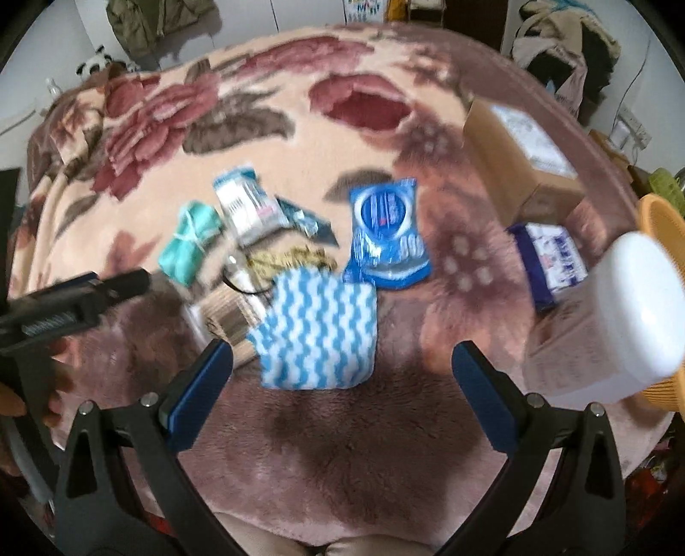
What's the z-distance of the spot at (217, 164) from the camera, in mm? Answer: 353 millimetres
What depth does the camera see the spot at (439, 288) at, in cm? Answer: 22 centimetres
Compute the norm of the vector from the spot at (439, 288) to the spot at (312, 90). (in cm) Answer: 44 centimetres
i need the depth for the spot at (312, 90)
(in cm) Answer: 42 centimetres
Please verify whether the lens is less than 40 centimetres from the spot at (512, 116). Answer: Yes
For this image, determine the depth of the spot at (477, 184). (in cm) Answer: 28 centimetres
